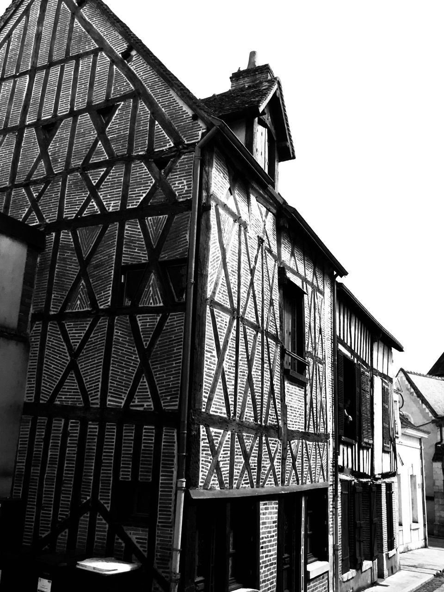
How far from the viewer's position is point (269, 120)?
967cm

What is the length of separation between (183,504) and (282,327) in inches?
147

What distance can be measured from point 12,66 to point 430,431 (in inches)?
881

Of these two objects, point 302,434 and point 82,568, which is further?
point 302,434

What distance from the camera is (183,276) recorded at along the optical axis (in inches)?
273

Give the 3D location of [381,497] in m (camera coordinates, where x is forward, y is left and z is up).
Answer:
(13.50, -3.86, -4.87)

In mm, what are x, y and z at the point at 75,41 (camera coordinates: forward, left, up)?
(9055, 2381, 4128)

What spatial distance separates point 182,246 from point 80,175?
91.9 inches

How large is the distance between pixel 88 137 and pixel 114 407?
4.12 m

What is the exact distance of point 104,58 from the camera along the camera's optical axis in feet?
28.3

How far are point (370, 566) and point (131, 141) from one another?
33.8 ft

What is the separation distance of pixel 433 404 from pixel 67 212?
22.3 metres

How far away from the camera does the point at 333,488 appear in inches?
413

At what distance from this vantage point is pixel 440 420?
2470cm

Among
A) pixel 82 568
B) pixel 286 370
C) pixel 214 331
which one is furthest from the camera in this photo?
pixel 286 370

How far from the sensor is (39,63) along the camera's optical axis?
30.6 ft

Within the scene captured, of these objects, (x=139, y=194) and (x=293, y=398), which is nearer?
(x=139, y=194)

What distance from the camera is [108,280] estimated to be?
288 inches

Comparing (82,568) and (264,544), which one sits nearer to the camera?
(82,568)

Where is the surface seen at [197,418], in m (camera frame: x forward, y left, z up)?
(6.28, 0.28, -1.38)

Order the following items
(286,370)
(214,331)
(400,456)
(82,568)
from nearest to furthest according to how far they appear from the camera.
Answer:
(82,568) → (214,331) → (286,370) → (400,456)

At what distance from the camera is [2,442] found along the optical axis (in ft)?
23.4

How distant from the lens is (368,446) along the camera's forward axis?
42.1ft
